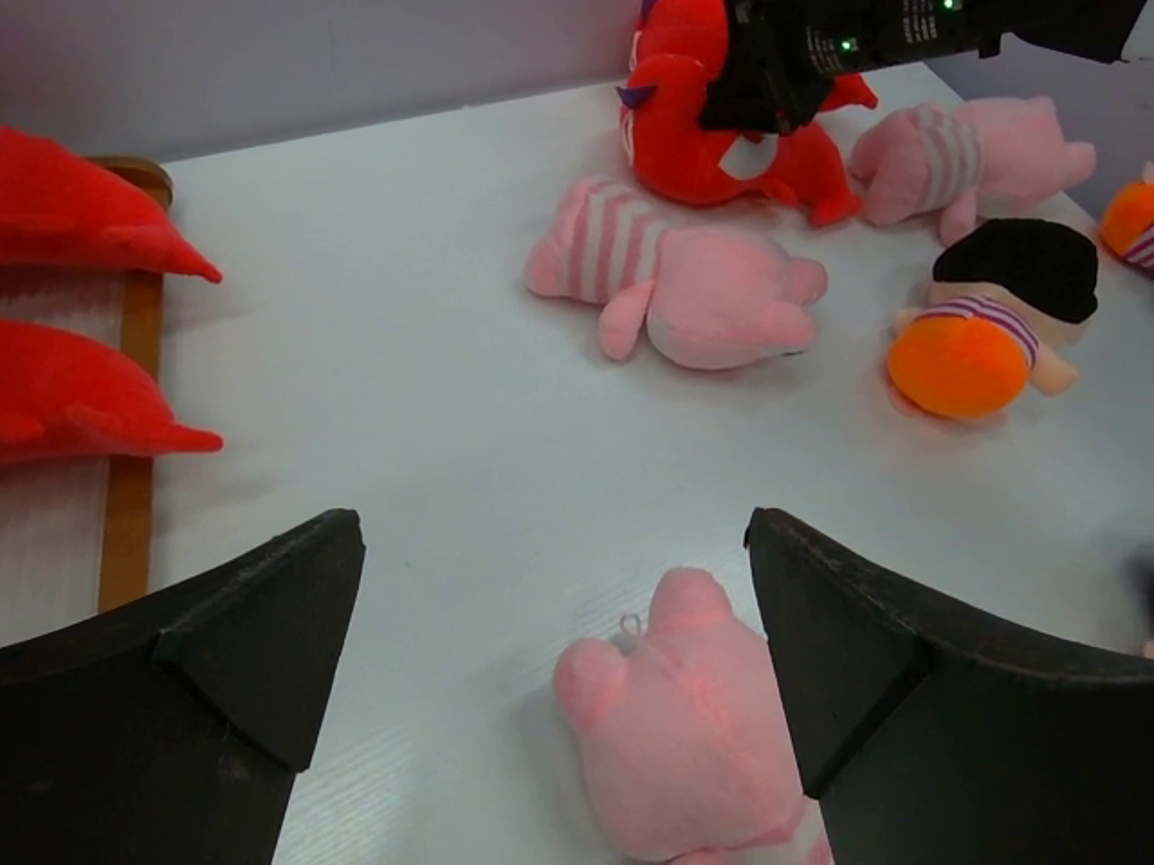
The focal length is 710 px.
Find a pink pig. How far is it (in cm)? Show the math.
Location: (718, 298)
Opposite edges: (540, 242), (811, 341)
Span in pixels = √((811 − 540)² + (341 − 242)²) = 289 px
Real span ≈ 18.7 cm
Distance from the camera = focal length × real span ÷ span in pixels = 710 × 18.7 ÷ 289 = 45.9 cm
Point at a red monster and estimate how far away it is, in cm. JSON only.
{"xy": [695, 166], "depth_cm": 53.3}
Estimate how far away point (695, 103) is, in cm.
51.2
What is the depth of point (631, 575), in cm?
41.3
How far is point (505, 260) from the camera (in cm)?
51.7
